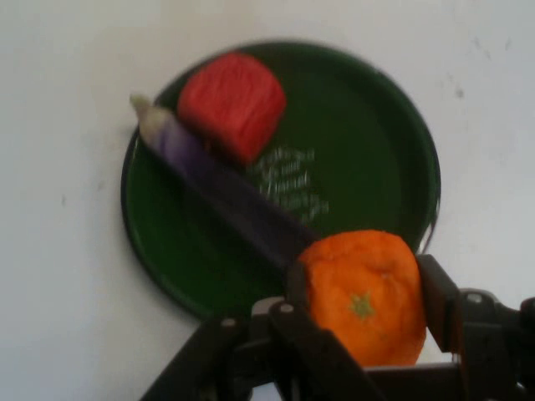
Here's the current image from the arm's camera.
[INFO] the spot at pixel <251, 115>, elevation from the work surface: 0.056 meters.
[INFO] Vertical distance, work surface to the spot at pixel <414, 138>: 0.027 meters.
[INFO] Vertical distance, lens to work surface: 0.366 meters.
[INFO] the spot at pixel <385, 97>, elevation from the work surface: 0.024 meters.
